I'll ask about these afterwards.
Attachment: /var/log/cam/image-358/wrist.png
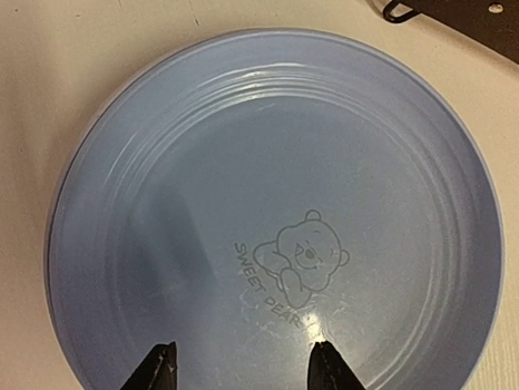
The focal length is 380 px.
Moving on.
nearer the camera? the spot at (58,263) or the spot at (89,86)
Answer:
The spot at (58,263) is in front.
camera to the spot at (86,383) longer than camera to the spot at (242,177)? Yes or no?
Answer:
No.
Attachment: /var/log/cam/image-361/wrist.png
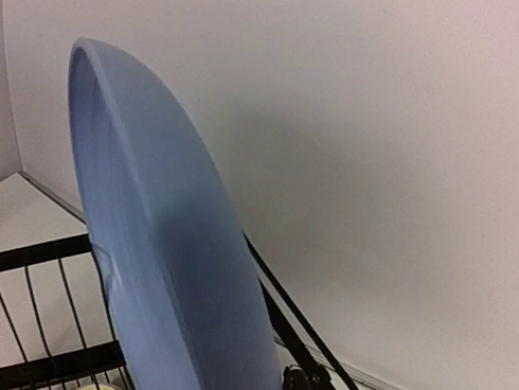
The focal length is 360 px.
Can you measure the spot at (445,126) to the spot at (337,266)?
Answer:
About 19.5 cm.
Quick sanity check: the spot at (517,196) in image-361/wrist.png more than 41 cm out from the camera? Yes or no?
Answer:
No.
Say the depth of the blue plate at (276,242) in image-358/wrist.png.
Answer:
Somewhere near 16.3 cm.
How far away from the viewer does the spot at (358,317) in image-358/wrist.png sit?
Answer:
Around 16.8 cm.
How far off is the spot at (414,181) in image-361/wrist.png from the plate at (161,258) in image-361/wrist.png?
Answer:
Around 29.5 cm, point to point.
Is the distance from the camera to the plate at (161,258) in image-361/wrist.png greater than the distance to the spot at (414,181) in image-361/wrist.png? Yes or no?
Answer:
No.
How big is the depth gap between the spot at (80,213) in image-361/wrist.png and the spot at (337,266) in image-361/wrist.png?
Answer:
Approximately 18.6 cm.
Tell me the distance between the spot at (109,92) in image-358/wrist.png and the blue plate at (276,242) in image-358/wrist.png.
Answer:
10.7 cm or so.
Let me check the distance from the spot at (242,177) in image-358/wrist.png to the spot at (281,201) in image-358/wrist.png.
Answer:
Around 2.0 cm.
